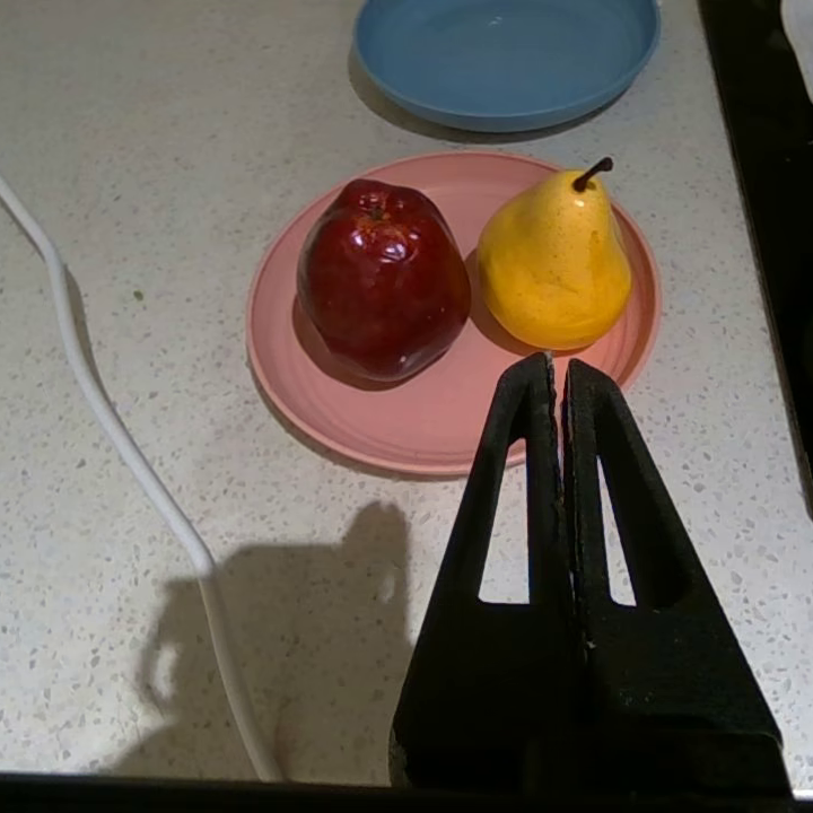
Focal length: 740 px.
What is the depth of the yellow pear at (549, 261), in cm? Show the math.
True size ≈ 6.4 cm
Opposite edges: (478, 275), (626, 248)
Size in pixels = sqrt((626 - 478)^2 + (275 - 248)^2) = 150 px
Distance = focal length * true size / size in pixels = 740 * 6.4 / 150 = 31.6 cm
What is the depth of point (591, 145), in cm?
43.7
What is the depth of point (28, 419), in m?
0.34
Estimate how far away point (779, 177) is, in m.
0.41
